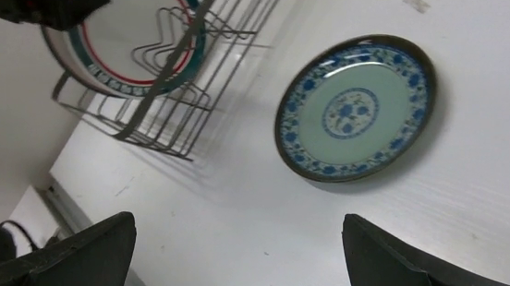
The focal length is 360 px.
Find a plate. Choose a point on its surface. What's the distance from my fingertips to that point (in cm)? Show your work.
Where the fingertips would meet: at (236, 222), depth ≈ 14.9 cm
Plate: at (355, 109), depth ≈ 33.2 cm
Ahead = object depth - fingertip depth = 33.2 - 14.9 = 18.3 cm
Right of the fingertips ≈ 10.1 cm
Down from the fingertips ≈ -8.0 cm
Total distance = √(ahead² + right² + down²) = √(18.3² + 10.1² + (-8.0)²) = 22.4 cm
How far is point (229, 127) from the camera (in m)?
0.43
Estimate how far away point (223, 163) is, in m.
0.41
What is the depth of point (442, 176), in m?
0.27
